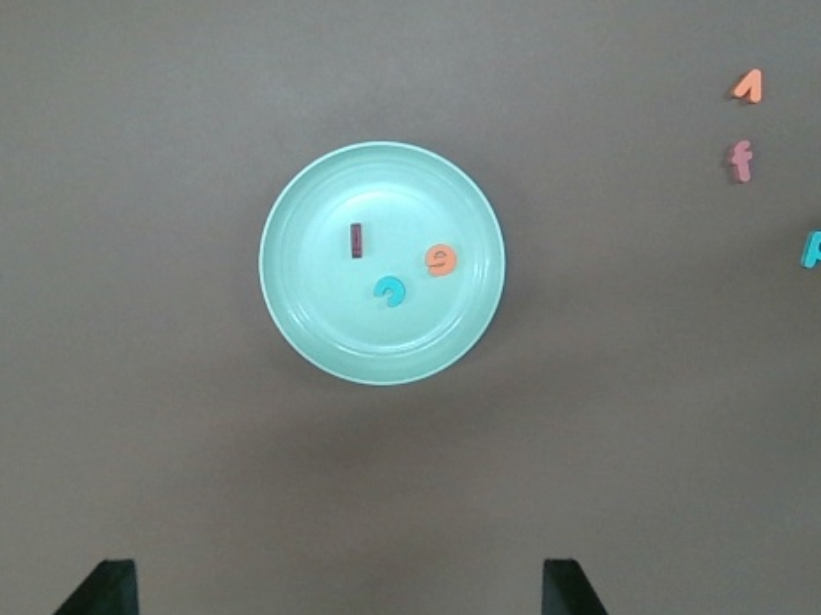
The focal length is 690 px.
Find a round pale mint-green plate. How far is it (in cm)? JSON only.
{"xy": [413, 202], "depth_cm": 56.1}
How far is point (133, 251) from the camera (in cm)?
57.2
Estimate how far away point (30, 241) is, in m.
0.569
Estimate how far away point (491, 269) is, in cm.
56.0
